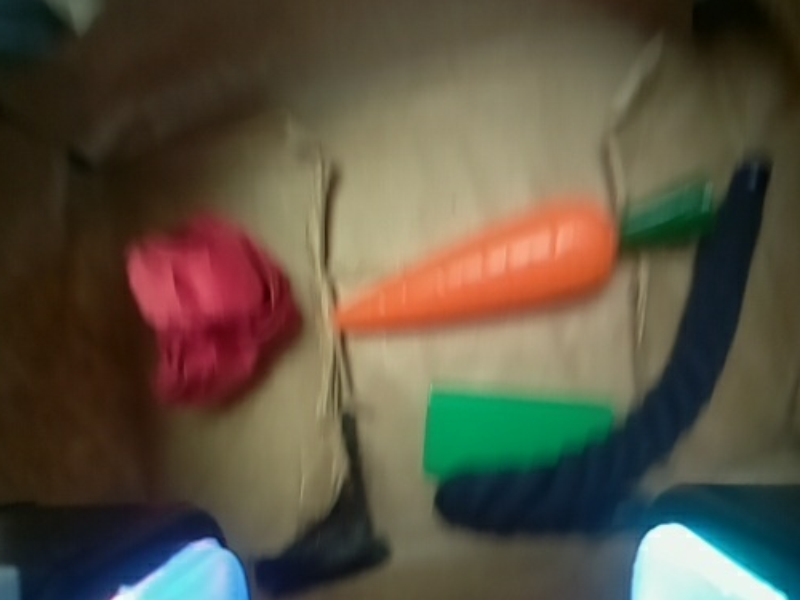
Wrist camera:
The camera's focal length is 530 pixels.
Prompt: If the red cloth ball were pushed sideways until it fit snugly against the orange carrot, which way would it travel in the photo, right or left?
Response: right

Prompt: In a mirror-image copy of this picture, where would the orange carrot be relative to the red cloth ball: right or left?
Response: left

